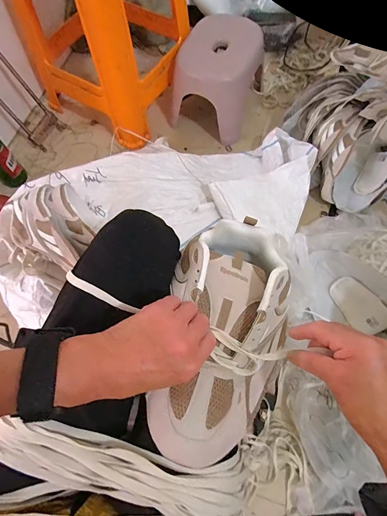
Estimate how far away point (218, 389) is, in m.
0.295
